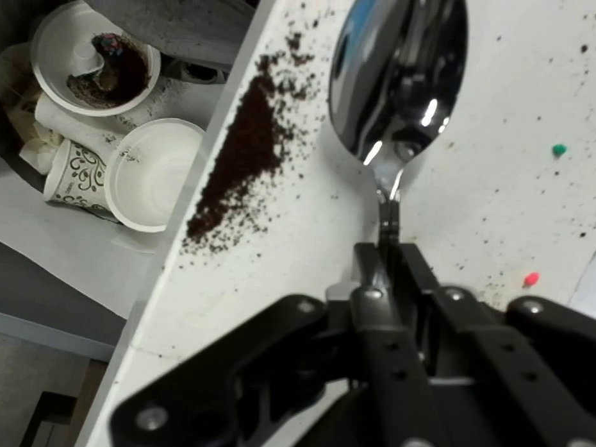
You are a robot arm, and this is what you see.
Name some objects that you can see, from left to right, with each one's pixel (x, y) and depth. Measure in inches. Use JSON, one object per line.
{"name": "white bowl", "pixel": [54, 42], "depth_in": 22.9}
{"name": "patterned paper cup", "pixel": [76, 176], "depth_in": 24.5}
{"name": "brown coffee grounds pile", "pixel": [123, 77], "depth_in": 25.3}
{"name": "white bowl", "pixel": [145, 176], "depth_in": 25.0}
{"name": "brown coffee grounds pile", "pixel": [256, 143], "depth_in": 6.4}

